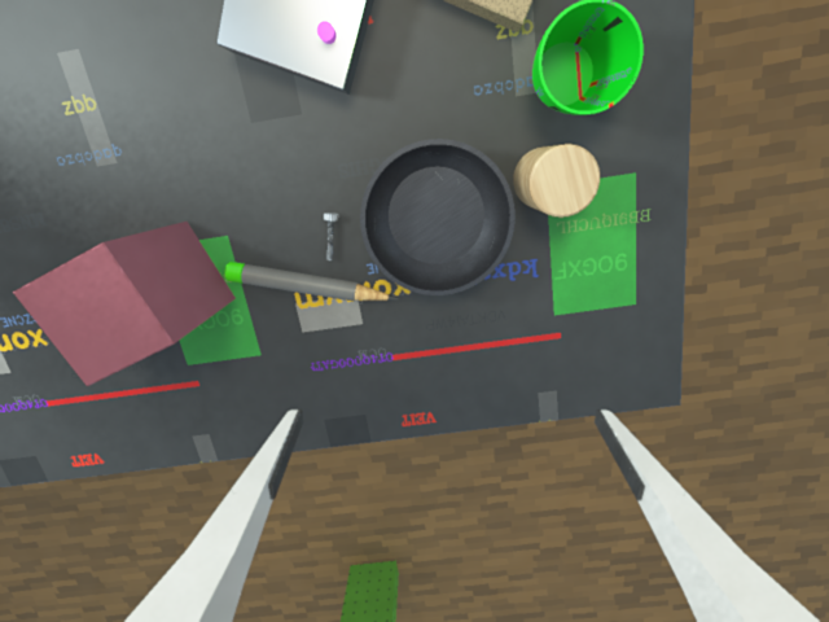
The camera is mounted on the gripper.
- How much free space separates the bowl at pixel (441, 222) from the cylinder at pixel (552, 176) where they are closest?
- 0.7 cm
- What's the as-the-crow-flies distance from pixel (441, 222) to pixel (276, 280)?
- 11.8 cm
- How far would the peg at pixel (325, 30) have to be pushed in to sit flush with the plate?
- 0.8 cm
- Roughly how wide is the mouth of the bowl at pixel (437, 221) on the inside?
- 8.8 cm
